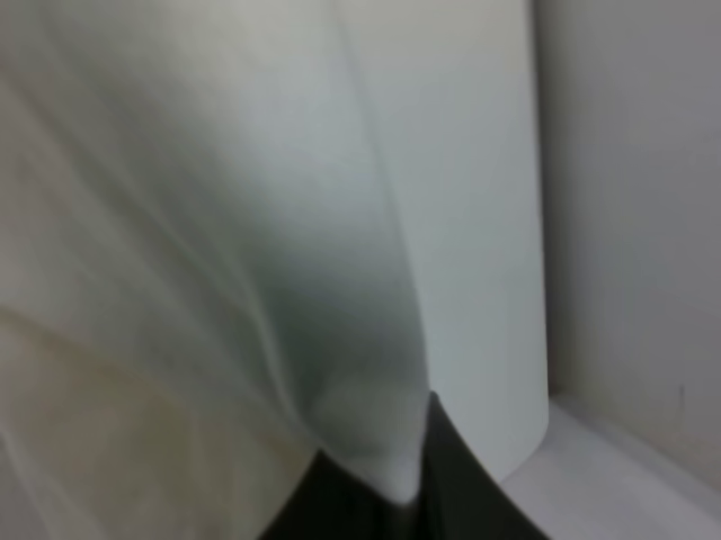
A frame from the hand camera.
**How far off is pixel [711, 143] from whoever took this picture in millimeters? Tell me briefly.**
It's roughly 310 millimetres from the lens.

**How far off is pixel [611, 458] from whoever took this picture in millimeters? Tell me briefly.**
It's roughly 546 millimetres from the lens.

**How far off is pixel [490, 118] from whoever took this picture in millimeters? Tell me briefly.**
It's roughly 325 millimetres from the lens.

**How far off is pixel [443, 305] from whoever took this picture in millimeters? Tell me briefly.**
It's roughly 356 millimetres from the lens.

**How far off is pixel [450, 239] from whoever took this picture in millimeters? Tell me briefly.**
It's roughly 339 millimetres from the lens.

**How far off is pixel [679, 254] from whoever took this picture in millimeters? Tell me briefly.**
It's roughly 358 millimetres from the lens.

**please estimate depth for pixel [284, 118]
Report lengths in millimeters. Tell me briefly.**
Roughly 252 millimetres.

